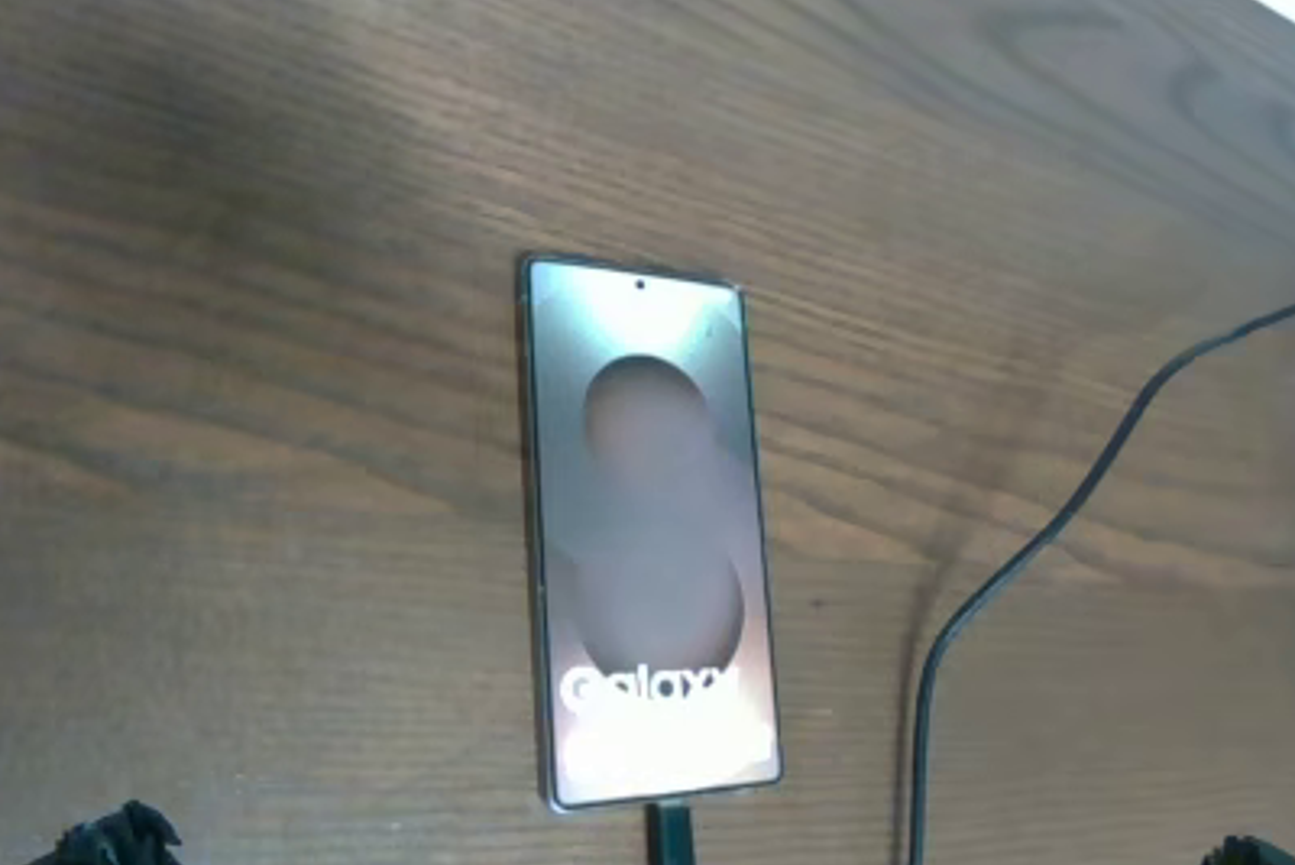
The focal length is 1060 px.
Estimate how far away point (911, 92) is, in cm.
42.9
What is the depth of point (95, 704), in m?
0.24
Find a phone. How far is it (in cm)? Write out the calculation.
Position in the image: (645, 477)
Edges: (623, 266), (665, 795)
Apparent size = sqrt((665 - 623)^2 + (795 - 266)^2) = 531 px
Physical size ≈ 16.3 cm
Distance = focal length * physical size / apparent size = 1060 * 16.3 / 531 = 32.5 cm
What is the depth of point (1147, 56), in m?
0.53
